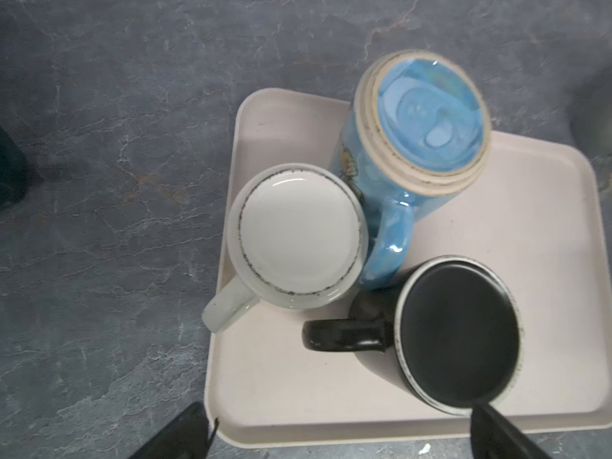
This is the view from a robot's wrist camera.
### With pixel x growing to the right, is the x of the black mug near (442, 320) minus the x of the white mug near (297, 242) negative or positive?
positive

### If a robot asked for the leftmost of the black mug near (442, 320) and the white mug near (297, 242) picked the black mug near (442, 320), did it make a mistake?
yes

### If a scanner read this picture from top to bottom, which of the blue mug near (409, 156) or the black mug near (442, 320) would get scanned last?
the black mug

